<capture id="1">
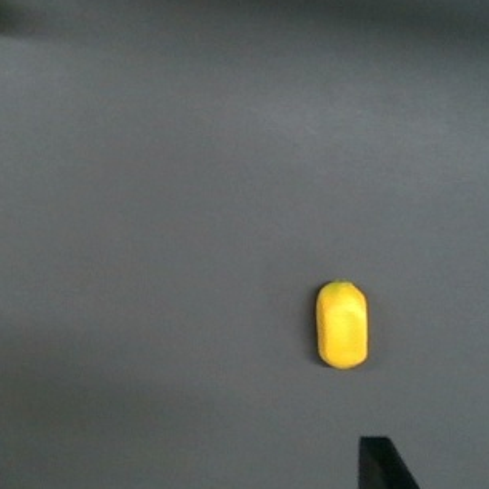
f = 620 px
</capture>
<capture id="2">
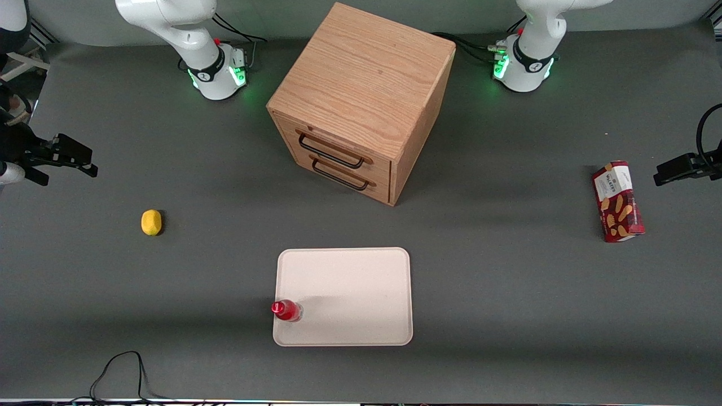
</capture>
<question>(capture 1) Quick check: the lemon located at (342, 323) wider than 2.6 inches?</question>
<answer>No</answer>
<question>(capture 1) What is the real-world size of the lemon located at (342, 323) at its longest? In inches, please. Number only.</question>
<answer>3</answer>
